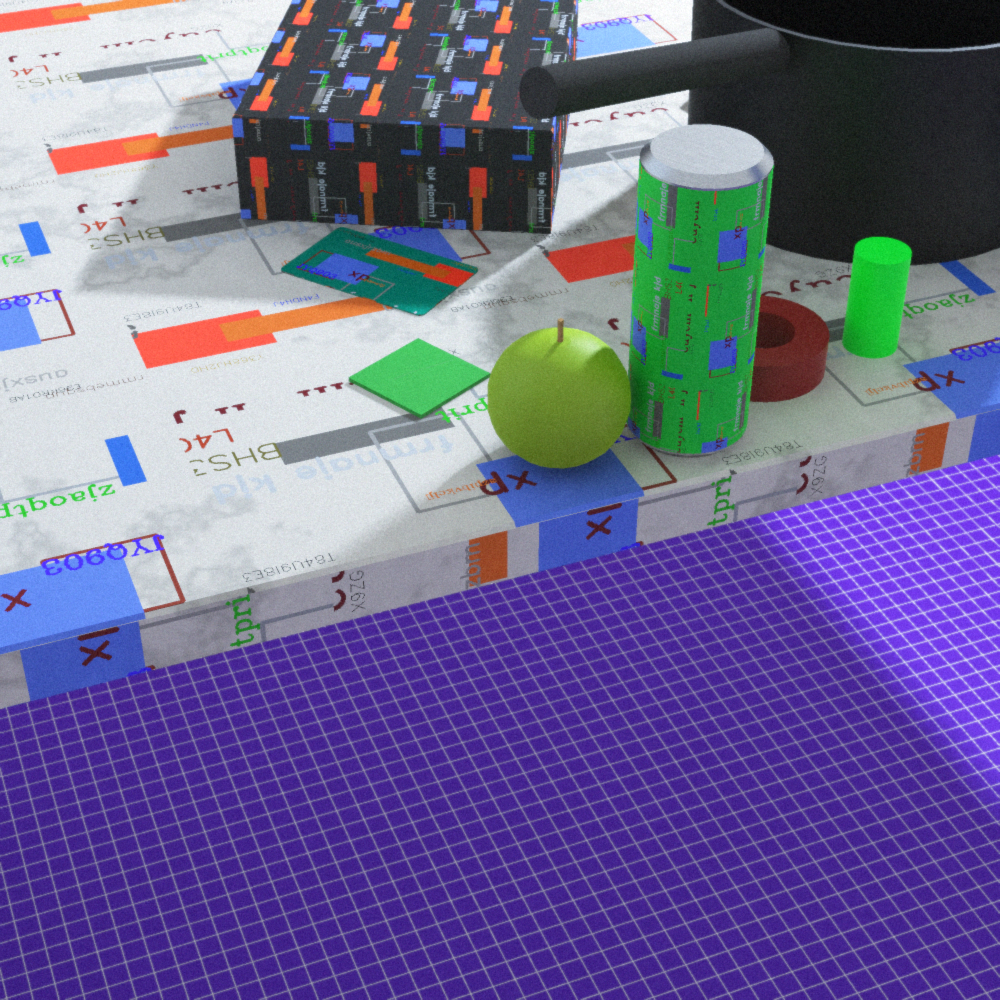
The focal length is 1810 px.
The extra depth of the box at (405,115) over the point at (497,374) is 165mm.
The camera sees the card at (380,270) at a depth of 906mm.
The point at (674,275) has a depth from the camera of 723mm.
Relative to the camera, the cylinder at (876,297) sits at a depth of 823mm.
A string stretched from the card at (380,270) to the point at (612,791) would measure 879mm.
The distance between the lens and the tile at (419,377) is 825mm.
